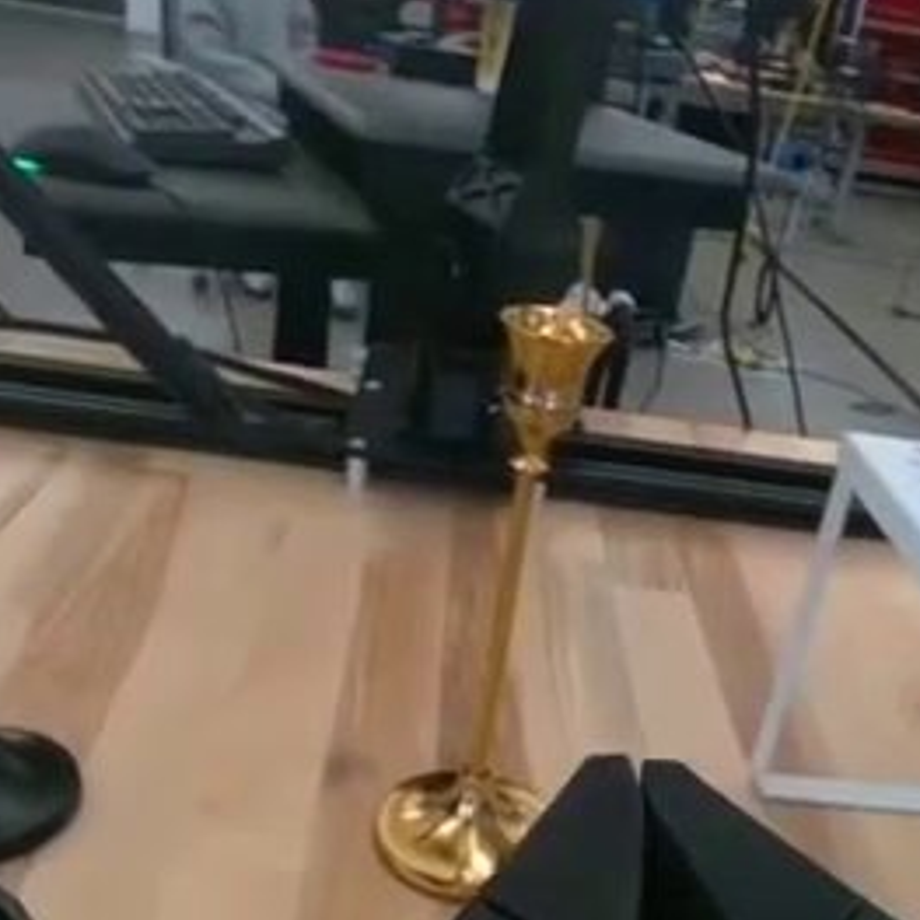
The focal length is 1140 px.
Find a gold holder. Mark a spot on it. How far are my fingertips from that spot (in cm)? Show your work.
Where the fingertips would meet: at (642, 807), depth ~ 10.9 cm
Gold holder: at (453, 820), depth ~ 39.9 cm
Ahead = object depth - fingertip depth = 39.9 - 10.9 = 29.0 cm
Right of the fingertips ~ -3.8 cm
Down from the fingertips ~ 5.4 cm
Straight-line distance = sqrt(ahead**2 + right**2 + down**2) = sqrt(29.0**2 + (-3.8)**2 + 5.4**2) = 29.7 cm
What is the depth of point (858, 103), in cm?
383.6
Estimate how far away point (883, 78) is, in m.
3.823
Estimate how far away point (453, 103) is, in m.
1.189
